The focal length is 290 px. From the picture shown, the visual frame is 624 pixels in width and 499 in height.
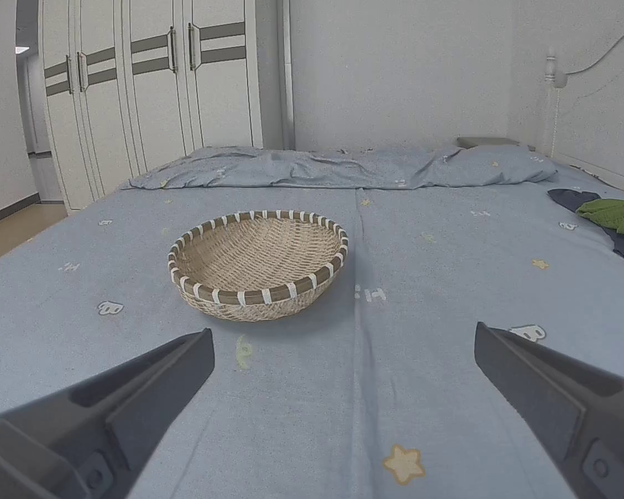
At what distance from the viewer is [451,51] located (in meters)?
1.418

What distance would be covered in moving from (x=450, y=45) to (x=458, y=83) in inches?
10.16

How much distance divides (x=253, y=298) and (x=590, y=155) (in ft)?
4.752

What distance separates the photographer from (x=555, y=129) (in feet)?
3.450

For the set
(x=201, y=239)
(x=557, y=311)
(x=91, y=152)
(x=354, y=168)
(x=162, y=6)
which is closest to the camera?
(x=557, y=311)

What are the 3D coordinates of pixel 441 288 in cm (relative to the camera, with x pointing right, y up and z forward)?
(20.0, -6.6, 42.4)

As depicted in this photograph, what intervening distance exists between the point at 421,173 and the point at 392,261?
491 millimetres

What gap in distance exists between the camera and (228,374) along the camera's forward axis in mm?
323

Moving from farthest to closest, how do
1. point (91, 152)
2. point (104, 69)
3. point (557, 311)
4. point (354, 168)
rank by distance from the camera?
point (91, 152) > point (104, 69) > point (354, 168) > point (557, 311)

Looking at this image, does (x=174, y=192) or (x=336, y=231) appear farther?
(x=174, y=192)

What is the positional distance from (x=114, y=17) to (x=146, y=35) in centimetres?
26.3

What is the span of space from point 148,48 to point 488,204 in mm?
1704

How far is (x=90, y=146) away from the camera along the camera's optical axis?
147.7 centimetres

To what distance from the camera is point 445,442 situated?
229 mm

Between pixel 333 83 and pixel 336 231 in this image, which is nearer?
pixel 336 231

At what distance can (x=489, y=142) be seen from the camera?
4.898 ft

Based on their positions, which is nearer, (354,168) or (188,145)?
(354,168)

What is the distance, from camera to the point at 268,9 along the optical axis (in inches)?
48.38

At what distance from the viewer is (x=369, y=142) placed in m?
1.766

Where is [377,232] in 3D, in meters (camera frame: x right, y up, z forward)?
(0.139, 0.034, 0.603)

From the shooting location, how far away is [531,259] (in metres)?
0.451

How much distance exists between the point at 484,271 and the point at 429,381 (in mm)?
251

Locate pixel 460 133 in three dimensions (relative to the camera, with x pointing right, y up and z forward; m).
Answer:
(1.006, 0.763, 1.669)
